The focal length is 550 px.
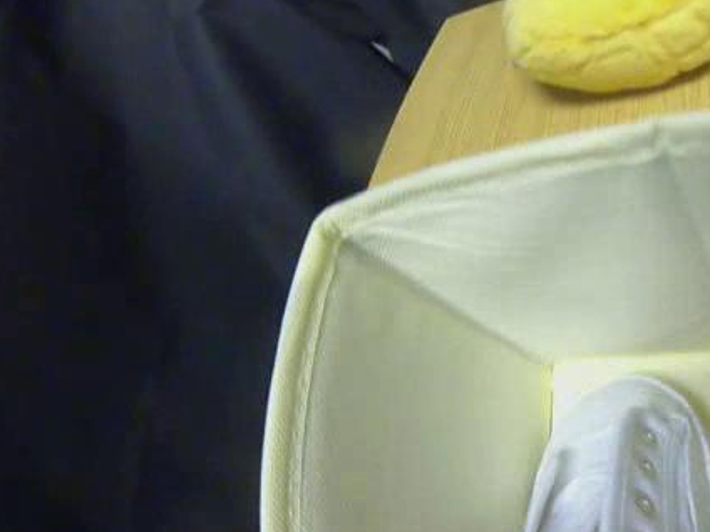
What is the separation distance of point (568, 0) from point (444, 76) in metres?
0.221

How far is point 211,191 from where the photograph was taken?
797mm

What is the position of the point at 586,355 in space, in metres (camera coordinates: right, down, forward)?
(0.105, 0.047, 0.230)

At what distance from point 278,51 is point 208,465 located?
0.658m

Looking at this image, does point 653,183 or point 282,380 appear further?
point 282,380

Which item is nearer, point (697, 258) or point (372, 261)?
point (697, 258)

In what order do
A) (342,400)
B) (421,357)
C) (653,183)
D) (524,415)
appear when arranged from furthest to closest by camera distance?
(524,415), (421,357), (342,400), (653,183)

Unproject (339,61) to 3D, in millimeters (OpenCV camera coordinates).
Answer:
(-62, -347, 794)

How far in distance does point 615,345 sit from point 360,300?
4.68 inches

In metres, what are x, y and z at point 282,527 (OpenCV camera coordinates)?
(-0.028, 0.077, 0.139)

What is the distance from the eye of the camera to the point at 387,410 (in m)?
0.172

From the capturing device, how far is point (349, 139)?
84.2 cm

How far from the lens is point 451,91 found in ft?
1.520

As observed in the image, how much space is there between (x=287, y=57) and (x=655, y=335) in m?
0.724

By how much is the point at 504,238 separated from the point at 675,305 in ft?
0.242

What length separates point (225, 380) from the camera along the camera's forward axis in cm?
81.1

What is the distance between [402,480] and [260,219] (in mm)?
698

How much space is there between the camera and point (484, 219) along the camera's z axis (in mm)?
150

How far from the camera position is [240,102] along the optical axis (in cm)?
75.2

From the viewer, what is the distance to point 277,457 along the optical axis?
0.147 meters

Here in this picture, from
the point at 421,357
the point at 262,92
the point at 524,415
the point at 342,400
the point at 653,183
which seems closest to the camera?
the point at 653,183

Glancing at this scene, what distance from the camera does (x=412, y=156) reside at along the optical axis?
459mm

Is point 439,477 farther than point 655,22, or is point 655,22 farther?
point 655,22
